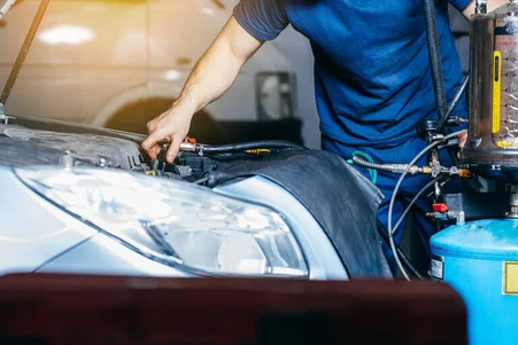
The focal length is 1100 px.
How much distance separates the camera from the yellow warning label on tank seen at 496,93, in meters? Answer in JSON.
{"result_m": 2.81}

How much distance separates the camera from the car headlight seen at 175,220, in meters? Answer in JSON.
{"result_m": 2.40}

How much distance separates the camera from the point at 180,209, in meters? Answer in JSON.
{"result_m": 2.41}

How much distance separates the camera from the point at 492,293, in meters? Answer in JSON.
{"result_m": 2.70}

